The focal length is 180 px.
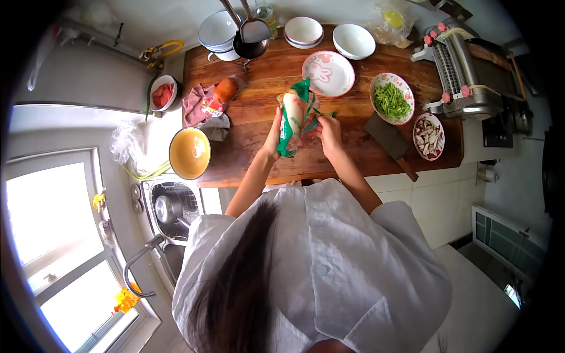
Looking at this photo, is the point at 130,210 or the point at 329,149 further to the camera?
the point at 130,210

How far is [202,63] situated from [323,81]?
0.460m

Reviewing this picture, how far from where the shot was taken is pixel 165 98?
1.835ft

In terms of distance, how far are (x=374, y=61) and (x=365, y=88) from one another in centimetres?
13.4

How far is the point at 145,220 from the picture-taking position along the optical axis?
0.721 m

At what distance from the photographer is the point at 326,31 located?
1.597 feet

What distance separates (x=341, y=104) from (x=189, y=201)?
2.708 ft

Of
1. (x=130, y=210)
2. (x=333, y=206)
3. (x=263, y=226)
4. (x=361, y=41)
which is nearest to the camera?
(x=263, y=226)

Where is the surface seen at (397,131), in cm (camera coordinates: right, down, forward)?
(42.1, -14.8, 54.2)

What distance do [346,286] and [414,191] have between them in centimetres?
167.4

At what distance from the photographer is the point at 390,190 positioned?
56.92 inches

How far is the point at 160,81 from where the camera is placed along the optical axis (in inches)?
21.52

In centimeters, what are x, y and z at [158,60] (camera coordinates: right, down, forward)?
(-50.3, -46.3, 50.7)

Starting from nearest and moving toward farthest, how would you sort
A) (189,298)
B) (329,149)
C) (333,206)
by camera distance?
1. (189,298)
2. (333,206)
3. (329,149)

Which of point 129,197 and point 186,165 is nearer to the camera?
point 186,165

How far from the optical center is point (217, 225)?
305 mm

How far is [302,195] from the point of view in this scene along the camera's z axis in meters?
0.329

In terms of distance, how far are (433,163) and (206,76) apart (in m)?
0.963

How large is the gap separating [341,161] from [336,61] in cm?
39.4

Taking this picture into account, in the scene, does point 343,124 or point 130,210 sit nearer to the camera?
point 343,124

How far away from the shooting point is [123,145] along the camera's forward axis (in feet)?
1.862

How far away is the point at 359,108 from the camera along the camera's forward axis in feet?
1.779

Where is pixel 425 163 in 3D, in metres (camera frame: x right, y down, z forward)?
(0.576, -0.036, 0.549)
